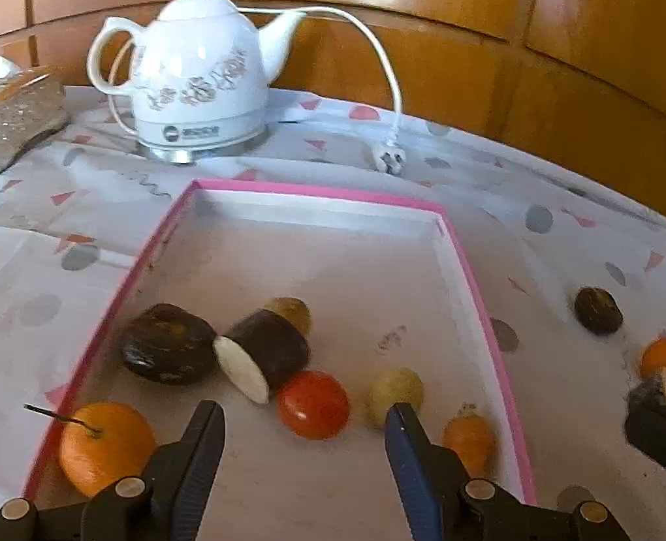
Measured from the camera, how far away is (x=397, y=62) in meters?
0.45

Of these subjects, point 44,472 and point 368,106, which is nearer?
point 44,472

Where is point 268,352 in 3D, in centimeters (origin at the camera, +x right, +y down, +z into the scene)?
(-2.6, 3.4, 16.1)

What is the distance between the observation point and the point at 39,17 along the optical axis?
0.45 m

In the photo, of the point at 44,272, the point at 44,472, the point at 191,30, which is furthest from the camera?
the point at 191,30

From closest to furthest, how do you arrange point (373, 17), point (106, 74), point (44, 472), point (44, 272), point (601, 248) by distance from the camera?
point (44, 472) → point (44, 272) → point (601, 248) → point (373, 17) → point (106, 74)

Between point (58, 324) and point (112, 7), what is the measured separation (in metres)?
0.54

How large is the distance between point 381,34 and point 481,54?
4.96 inches

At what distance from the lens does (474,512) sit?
67mm

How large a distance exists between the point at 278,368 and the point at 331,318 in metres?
0.07

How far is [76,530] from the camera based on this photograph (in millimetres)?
56

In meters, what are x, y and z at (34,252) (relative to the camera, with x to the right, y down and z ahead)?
(-0.227, -0.019, 0.244)

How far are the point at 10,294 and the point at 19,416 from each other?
0.352 feet

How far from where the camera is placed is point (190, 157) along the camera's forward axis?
1.246 ft

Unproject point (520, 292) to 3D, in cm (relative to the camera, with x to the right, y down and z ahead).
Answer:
(14.1, 1.4, 27.7)

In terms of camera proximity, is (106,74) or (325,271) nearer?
(325,271)

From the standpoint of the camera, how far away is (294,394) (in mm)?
157

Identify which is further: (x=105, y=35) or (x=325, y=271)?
(x=105, y=35)

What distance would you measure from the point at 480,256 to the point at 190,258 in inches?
8.49

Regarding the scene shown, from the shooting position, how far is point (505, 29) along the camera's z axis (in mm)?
396

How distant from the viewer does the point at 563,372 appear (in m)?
0.22

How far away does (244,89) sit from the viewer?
14.22 inches

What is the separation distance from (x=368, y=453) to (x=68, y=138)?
51.7cm
